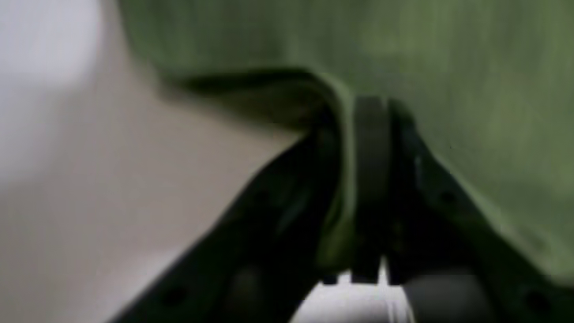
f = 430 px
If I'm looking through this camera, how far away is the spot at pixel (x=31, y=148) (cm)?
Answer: 13.8 cm.
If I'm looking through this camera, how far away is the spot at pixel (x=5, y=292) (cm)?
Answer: 14.0 cm.
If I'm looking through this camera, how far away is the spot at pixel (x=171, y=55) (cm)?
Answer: 13.2 cm.
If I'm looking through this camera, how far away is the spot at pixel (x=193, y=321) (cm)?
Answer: 6.1 cm.
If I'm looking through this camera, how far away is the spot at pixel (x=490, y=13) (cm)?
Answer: 13.7 cm.
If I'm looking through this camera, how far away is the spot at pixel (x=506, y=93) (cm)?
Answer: 14.0 cm.
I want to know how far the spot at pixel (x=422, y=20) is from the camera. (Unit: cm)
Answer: 13.5 cm.
